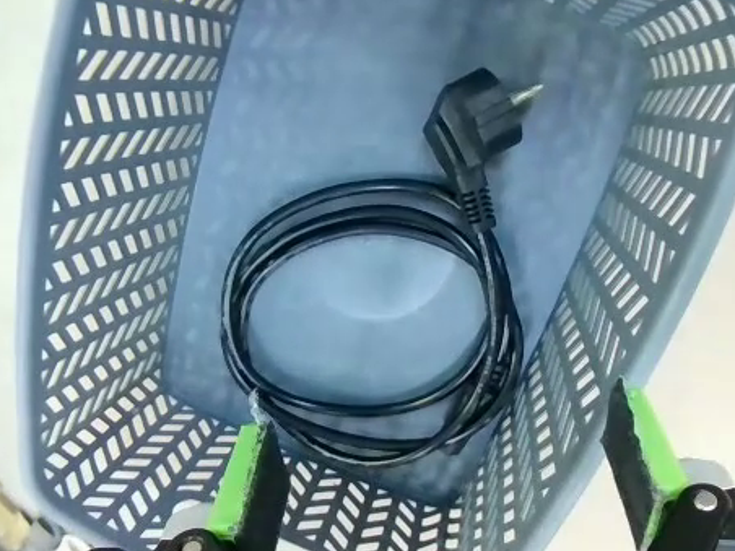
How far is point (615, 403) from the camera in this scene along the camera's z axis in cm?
13.4

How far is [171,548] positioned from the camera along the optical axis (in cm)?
9.2

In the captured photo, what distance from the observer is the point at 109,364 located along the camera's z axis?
0.292 meters

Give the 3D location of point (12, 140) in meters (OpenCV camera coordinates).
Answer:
(-1.032, -0.399, 1.475)

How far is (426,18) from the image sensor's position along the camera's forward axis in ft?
0.854

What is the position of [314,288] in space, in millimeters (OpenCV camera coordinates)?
(-28, 7, 315)

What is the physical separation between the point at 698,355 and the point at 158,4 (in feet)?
1.023

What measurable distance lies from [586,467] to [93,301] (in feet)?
0.727

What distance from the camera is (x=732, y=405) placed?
283 mm

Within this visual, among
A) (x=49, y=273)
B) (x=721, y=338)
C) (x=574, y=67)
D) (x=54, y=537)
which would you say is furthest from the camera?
(x=54, y=537)

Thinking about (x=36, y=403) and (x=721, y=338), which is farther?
(x=721, y=338)

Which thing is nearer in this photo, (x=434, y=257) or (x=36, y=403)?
(x=36, y=403)

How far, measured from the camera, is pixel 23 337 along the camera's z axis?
0.219 meters

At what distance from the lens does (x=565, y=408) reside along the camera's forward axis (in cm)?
21.6

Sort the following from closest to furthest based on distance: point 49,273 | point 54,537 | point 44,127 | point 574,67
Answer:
point 44,127
point 49,273
point 574,67
point 54,537

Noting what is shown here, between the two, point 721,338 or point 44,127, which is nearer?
point 44,127

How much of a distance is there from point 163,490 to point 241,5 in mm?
256

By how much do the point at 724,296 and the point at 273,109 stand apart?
25.2 centimetres

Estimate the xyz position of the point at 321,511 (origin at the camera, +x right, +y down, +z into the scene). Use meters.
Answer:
(-0.025, 0.131, 0.310)

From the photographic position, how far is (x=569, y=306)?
260 mm

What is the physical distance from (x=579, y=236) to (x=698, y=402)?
0.396ft

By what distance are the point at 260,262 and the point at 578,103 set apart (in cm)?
17.9

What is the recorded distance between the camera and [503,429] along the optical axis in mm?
301
